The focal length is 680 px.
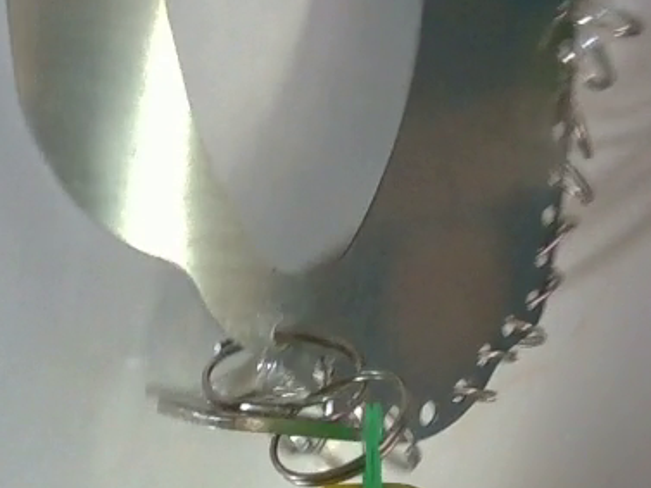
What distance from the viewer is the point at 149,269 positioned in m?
0.131

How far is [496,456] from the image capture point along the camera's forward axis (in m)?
0.172

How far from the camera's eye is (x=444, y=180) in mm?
156

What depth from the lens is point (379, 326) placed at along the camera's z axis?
0.153 m

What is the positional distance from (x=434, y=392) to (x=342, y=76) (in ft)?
0.251

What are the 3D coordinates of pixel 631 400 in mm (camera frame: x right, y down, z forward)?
(90, 46, 192)

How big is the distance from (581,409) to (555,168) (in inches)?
2.68

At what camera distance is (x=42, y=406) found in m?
0.125

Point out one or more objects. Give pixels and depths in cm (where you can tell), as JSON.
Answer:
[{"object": "beaded metal chain", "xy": [574, 156]}, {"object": "thin green strip", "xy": [372, 466], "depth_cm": 8.0}]

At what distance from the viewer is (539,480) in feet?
0.590

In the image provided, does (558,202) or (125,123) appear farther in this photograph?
(558,202)

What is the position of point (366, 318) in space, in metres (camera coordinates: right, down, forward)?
(0.009, 0.017, 0.151)

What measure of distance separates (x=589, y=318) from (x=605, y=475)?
0.049 meters

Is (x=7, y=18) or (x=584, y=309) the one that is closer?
(x=7, y=18)

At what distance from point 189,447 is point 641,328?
131 mm

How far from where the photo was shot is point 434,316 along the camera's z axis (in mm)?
159

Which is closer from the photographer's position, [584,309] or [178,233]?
[178,233]

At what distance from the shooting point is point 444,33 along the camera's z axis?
15.2cm
